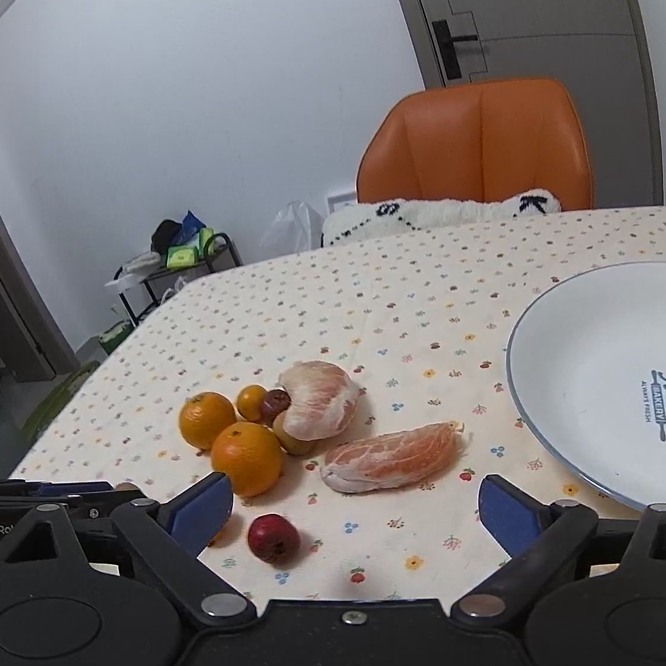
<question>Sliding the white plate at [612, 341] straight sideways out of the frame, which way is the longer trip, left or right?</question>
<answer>Left</answer>
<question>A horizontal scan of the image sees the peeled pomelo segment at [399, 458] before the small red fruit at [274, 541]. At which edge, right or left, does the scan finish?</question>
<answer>Left</answer>
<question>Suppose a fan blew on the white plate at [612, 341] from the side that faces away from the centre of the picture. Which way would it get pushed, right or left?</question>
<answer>Left</answer>
